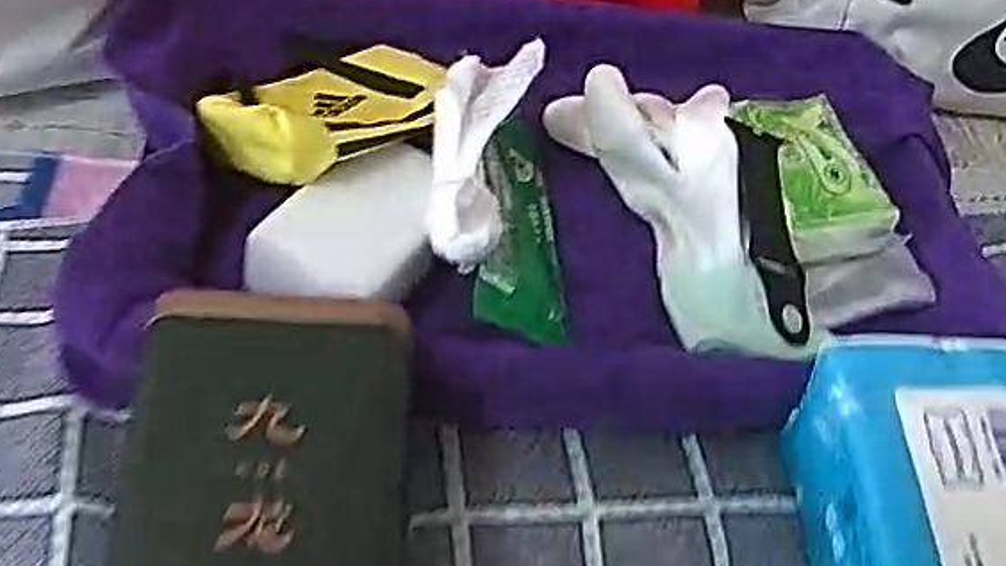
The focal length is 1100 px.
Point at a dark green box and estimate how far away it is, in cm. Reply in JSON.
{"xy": [266, 531], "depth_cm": 26.9}
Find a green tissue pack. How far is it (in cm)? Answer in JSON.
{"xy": [828, 183], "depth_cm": 41.3}
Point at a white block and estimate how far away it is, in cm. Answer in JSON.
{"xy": [338, 241], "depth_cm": 37.3}
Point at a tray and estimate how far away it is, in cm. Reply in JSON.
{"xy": [486, 377], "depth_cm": 35.0}
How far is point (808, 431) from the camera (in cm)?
35.2
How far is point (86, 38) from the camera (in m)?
0.44
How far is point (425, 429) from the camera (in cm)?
36.9
